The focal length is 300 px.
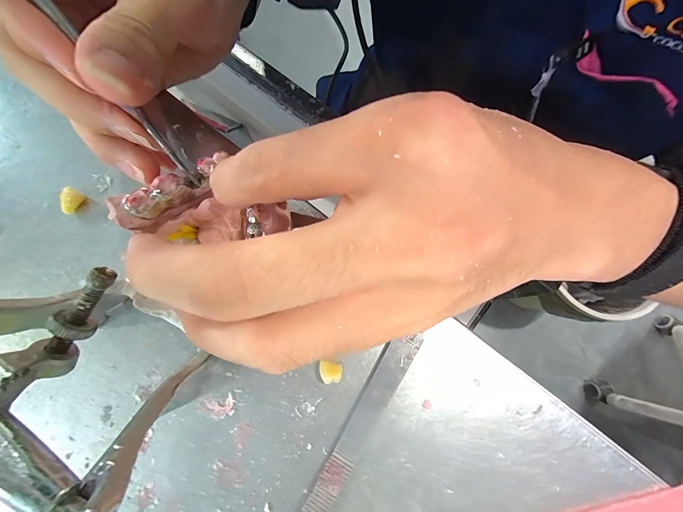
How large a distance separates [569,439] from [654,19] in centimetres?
24.9

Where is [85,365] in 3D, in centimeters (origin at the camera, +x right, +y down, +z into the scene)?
(-10.6, 4.5, 12.4)

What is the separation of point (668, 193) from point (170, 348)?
20.6 centimetres

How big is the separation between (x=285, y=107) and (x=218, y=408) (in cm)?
29.2

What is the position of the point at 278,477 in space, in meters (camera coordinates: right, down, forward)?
(-0.024, 0.085, 0.115)

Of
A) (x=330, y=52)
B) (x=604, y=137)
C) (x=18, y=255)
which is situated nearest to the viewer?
(x=18, y=255)

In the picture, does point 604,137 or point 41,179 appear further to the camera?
point 604,137

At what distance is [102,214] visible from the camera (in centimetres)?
14.0

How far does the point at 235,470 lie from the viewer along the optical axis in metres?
0.12

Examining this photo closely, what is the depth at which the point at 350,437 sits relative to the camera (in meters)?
0.12

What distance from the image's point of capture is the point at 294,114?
12.36 inches

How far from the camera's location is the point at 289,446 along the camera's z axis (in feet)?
0.38

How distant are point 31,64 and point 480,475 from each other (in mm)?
214

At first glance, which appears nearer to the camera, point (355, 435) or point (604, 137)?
point (355, 435)

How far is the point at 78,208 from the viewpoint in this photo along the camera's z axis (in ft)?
0.46

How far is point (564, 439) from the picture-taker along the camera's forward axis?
0.12 meters

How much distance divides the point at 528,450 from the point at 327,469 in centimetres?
8.1

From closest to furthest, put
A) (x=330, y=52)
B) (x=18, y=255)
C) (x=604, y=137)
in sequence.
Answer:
(x=18, y=255)
(x=604, y=137)
(x=330, y=52)

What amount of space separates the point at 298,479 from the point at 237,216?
4.09 inches

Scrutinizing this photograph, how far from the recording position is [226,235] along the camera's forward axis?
0.12m

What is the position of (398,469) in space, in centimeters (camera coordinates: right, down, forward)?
(2.2, 8.3, 11.6)

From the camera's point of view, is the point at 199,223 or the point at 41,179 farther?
the point at 41,179

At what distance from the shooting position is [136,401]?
12.1cm
